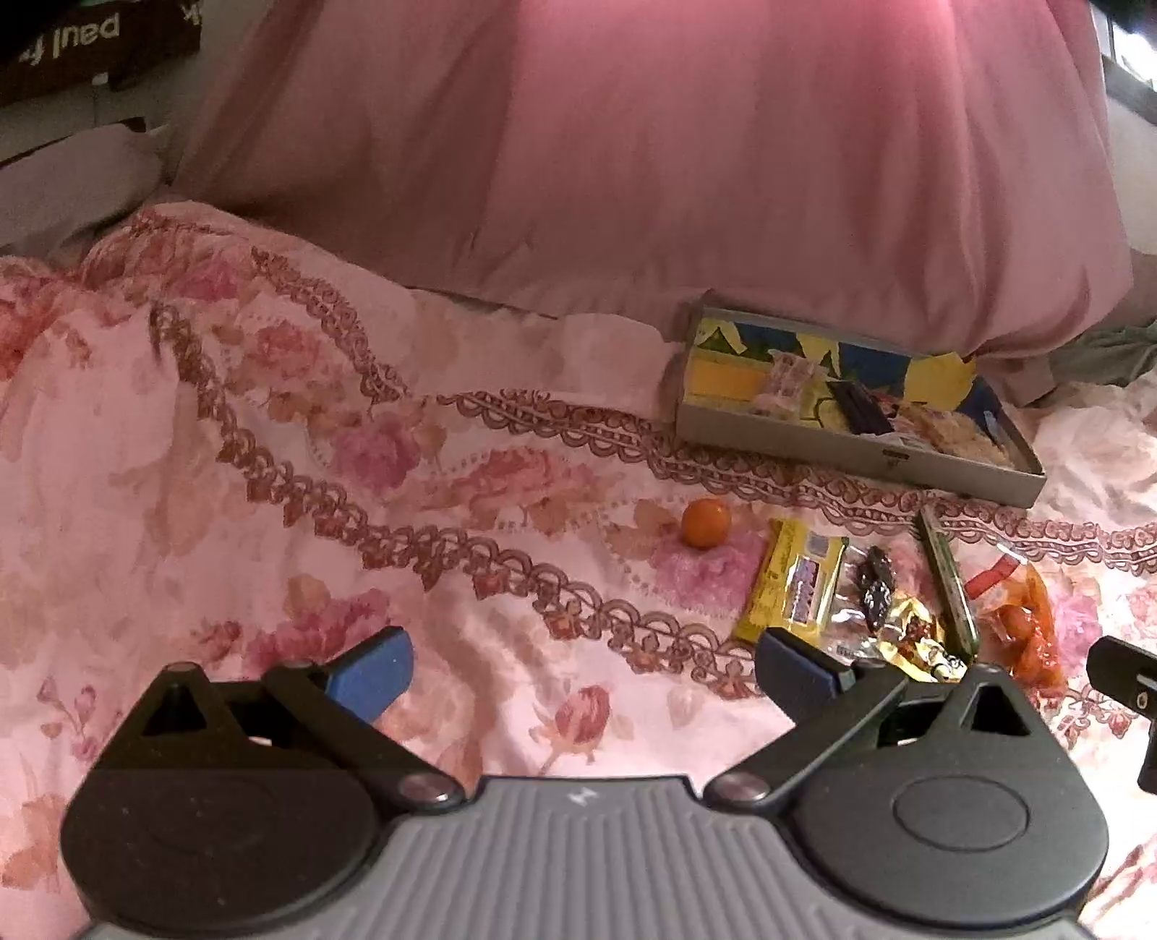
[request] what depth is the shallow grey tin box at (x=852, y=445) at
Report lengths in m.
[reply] 0.384 meters
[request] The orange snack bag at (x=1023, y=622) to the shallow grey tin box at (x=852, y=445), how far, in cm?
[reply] 19.3 centimeters
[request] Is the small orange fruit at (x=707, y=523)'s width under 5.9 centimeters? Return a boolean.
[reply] true
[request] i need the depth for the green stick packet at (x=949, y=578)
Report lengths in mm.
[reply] 304 millimeters
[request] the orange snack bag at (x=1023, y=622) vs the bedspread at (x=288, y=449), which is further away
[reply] the bedspread
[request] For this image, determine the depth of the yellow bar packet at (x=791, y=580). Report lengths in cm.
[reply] 31.4 centimeters
